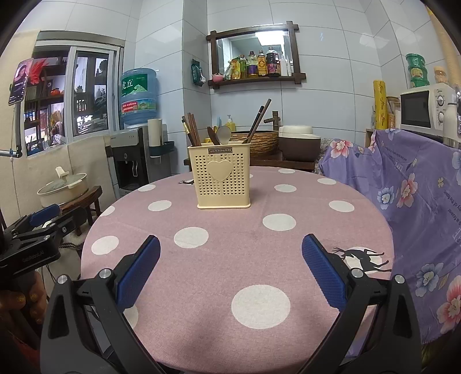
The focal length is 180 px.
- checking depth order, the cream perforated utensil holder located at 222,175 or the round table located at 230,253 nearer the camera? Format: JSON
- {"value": "round table"}
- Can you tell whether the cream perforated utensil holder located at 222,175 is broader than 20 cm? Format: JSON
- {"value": false}
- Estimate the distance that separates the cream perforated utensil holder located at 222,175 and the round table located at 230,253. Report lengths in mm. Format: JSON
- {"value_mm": 188}
